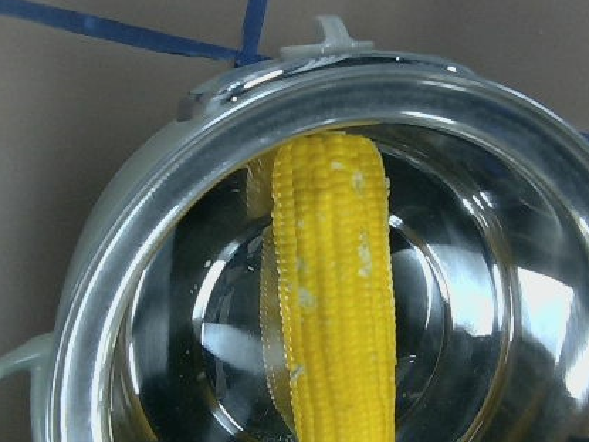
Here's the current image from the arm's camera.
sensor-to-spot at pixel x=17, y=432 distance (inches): 13
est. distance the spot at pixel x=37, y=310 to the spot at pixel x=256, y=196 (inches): 5
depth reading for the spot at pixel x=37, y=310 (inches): 13
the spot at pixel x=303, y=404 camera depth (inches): 11
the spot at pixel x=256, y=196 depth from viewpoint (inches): 12
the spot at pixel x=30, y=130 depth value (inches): 13
